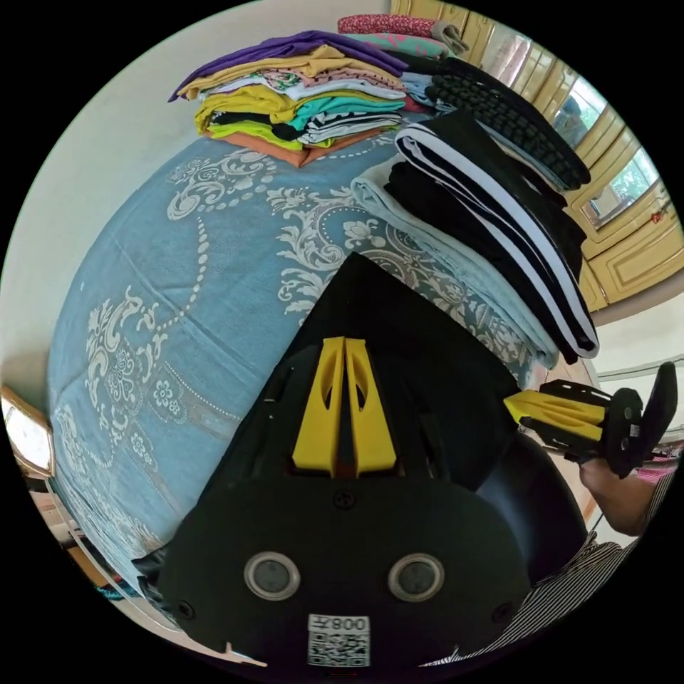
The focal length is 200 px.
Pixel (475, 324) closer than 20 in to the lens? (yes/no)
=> yes
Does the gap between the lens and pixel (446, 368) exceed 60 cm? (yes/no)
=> no
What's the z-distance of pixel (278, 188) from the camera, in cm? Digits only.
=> 31.8
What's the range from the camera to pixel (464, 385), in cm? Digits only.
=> 27.1
